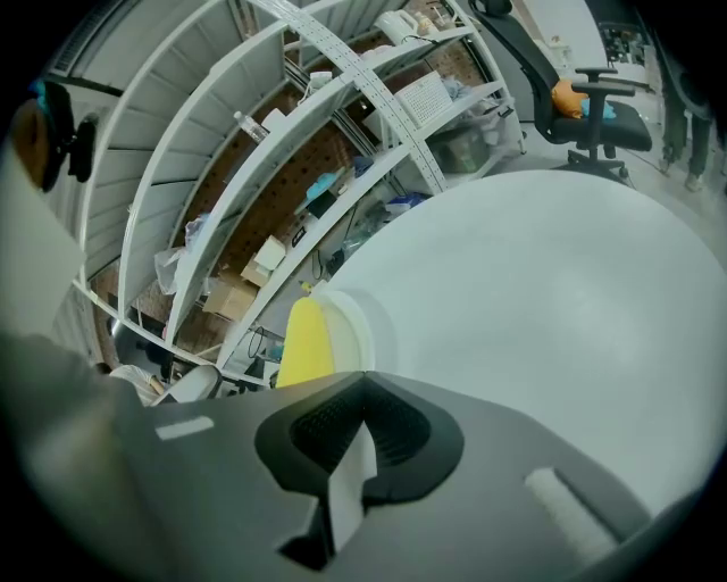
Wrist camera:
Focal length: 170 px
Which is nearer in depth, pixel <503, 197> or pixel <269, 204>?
Pixel <503, 197>.

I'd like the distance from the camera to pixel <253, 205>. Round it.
108cm.

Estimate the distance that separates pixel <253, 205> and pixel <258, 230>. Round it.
20cm.

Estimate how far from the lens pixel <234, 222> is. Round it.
104cm.

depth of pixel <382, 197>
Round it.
128cm.

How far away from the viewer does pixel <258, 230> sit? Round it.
120cm.

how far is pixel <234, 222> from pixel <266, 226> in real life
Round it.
25cm.

